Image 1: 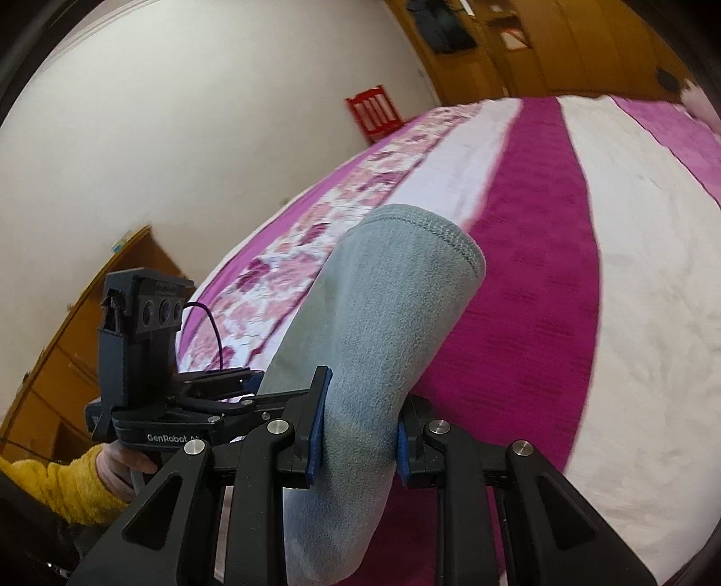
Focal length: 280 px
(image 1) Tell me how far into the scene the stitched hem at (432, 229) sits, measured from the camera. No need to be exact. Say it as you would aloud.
nine centimetres
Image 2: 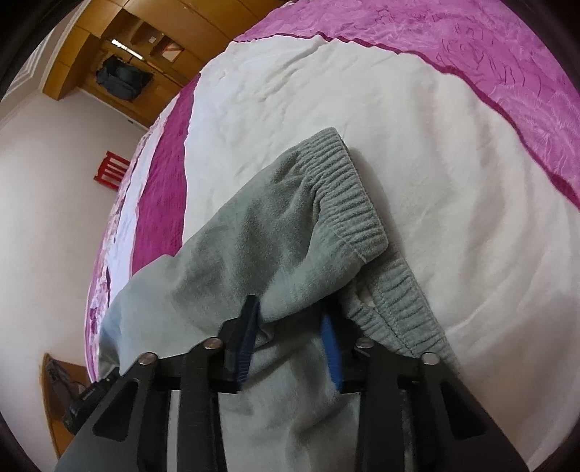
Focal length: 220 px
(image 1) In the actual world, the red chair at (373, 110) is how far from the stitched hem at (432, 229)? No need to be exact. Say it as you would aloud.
two hundred fifty centimetres
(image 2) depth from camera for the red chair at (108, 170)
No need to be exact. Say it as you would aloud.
one hundred seventy-three centimetres
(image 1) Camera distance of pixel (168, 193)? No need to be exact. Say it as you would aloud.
one hundred twenty-four centimetres
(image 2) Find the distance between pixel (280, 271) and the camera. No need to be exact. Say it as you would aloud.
eleven centimetres
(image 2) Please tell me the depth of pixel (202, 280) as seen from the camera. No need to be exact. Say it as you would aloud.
fourteen centimetres
